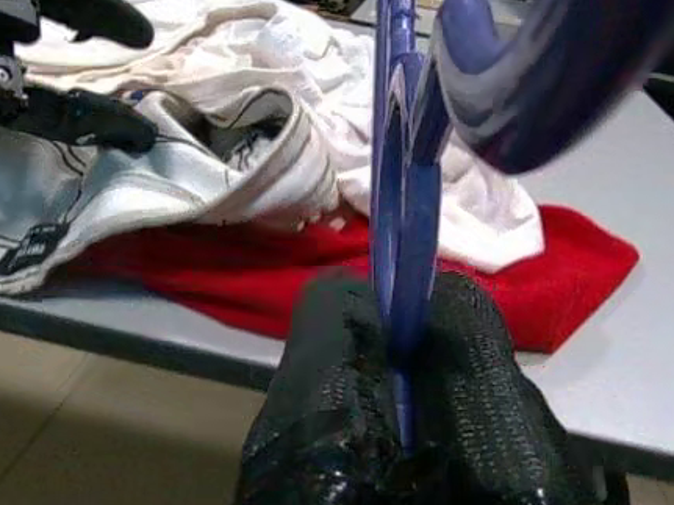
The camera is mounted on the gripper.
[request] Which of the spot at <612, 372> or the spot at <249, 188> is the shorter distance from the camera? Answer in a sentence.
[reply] The nearer one is the spot at <249, 188>.
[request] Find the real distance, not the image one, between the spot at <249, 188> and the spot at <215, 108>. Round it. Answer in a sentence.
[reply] I get 11 centimetres.
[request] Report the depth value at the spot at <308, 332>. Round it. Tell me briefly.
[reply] Roughly 7 centimetres.
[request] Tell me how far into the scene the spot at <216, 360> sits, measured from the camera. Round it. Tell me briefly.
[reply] About 26 centimetres.
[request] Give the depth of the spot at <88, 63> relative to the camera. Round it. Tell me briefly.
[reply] Depth: 41 centimetres.
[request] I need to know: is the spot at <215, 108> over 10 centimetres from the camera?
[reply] Yes
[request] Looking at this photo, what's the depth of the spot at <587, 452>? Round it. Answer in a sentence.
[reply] Its depth is about 26 centimetres.
